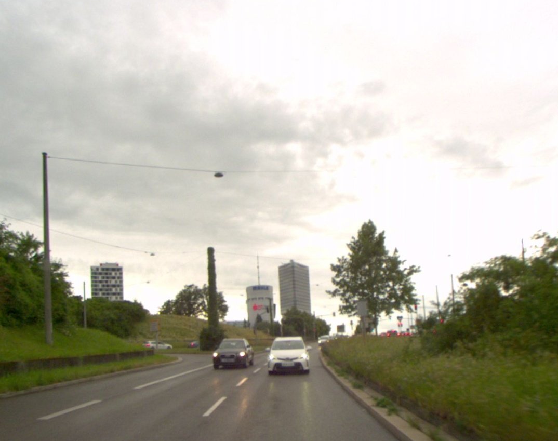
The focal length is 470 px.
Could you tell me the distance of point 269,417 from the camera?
906 centimetres

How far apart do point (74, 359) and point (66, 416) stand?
12.8 meters

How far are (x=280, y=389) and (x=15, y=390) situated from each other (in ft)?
27.0

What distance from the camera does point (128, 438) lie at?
7.42 m

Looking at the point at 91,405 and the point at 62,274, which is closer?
the point at 91,405

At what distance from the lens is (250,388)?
14.5m

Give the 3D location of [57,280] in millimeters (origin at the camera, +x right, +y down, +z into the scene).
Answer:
(-13968, 3652, 28352)

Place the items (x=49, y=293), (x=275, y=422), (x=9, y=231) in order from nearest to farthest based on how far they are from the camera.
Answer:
(x=275, y=422) < (x=49, y=293) < (x=9, y=231)

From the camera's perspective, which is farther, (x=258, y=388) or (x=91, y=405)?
(x=258, y=388)

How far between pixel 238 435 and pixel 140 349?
1019 inches

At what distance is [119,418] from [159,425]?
1433 millimetres

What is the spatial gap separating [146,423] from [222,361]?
15.0m

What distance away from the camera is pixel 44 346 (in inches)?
886

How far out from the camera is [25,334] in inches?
928

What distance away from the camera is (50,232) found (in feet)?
83.4

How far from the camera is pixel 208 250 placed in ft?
180

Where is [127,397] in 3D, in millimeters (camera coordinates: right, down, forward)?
(-4787, 5236, 13217)

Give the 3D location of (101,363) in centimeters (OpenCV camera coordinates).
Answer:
(-1012, 767, 2434)

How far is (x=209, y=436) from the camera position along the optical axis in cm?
751

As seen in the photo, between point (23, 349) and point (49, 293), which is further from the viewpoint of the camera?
point (49, 293)

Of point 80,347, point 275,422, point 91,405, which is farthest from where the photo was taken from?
point 80,347

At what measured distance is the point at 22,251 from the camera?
30285 mm

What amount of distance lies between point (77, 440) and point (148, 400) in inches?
208
